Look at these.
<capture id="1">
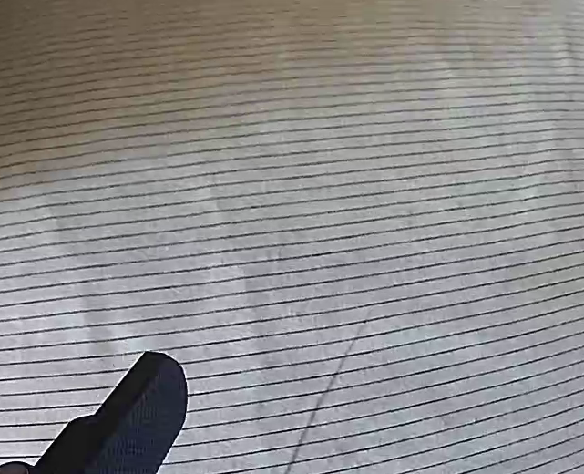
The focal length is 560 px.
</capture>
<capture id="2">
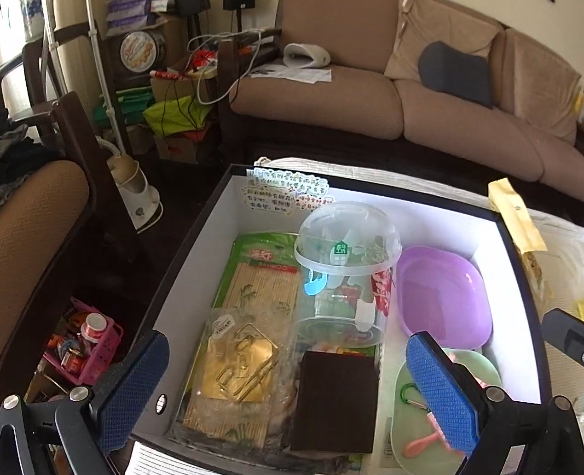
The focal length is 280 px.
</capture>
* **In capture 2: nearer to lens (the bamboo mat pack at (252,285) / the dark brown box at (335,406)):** The dark brown box
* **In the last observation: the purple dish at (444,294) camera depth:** 0.28 m
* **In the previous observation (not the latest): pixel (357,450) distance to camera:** 0.16 m
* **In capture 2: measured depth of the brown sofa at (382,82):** 1.02 m
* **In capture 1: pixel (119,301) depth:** 0.18 m
